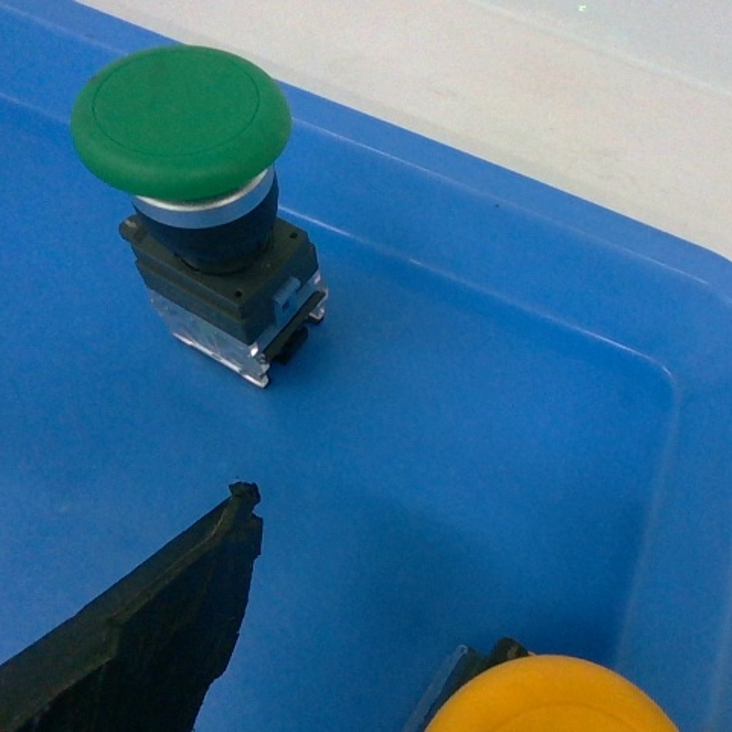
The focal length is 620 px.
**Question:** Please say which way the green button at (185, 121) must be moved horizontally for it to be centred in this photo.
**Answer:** right

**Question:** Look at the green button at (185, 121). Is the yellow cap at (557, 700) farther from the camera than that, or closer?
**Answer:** closer

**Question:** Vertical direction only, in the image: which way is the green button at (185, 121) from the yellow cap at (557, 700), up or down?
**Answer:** up

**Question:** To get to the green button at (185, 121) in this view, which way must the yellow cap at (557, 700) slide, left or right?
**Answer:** left

